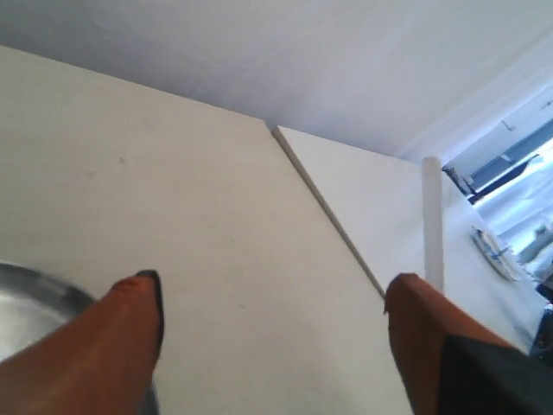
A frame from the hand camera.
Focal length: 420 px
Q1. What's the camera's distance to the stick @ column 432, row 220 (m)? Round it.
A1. It's about 1.33 metres away.

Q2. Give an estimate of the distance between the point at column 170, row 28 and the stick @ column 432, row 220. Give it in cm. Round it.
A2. Roughly 97 centimetres in a straight line.

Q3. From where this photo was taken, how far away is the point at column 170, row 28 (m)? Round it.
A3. About 0.74 metres from the camera.

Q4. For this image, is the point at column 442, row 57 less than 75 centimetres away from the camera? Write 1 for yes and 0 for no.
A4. 0

